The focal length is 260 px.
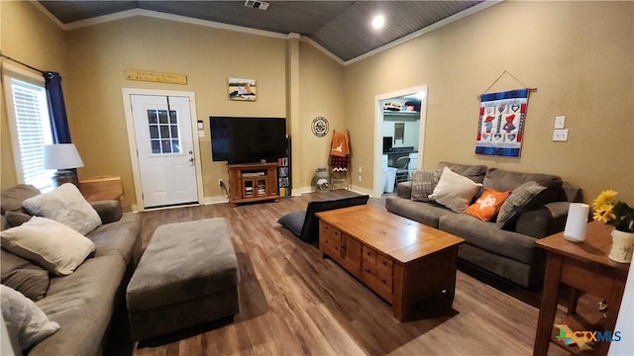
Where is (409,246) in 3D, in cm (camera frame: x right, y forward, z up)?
(68, 189, -51)

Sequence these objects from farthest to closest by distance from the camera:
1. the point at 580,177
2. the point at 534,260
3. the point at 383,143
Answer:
the point at 383,143, the point at 580,177, the point at 534,260

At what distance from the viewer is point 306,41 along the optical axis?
524 centimetres

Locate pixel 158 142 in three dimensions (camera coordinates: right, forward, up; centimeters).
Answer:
(-269, 435, 59)

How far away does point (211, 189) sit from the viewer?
482 cm

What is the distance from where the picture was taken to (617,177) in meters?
2.23

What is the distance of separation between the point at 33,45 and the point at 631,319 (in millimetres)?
4991

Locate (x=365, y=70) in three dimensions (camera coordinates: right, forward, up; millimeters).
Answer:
(968, 5188, 2166)

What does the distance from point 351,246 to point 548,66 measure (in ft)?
8.91

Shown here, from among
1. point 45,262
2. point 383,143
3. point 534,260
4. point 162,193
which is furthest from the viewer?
point 383,143

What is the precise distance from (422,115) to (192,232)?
11.9 feet

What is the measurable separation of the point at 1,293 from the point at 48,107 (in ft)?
10.7

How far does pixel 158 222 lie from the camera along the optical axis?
378 cm

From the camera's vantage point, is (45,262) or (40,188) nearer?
(45,262)

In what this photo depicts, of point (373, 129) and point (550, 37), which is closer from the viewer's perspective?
point (550, 37)

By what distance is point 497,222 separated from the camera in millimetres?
2340

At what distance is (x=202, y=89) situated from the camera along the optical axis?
4.50 metres

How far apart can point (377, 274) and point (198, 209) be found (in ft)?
11.8

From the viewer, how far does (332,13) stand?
4.21 meters

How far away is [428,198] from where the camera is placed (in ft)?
10.5

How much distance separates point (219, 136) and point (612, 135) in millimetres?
4799

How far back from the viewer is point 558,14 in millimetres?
2510
